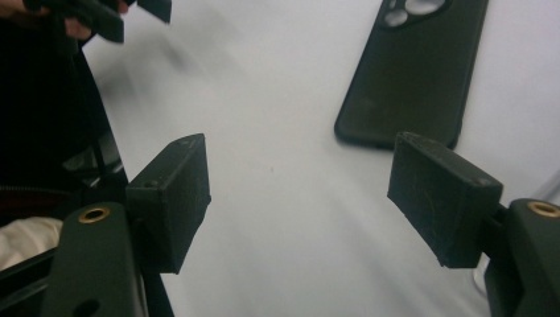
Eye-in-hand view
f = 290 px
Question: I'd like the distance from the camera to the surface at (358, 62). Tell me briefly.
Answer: Estimated at 23.6 cm.

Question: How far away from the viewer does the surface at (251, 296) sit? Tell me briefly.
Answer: It's roughly 17.9 cm from the lens.

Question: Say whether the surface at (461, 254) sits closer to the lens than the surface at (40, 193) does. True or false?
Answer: True.

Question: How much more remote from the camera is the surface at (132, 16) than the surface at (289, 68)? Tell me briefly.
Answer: Looks like 21.1 cm.

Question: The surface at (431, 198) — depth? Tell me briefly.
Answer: 8.5 cm or so.

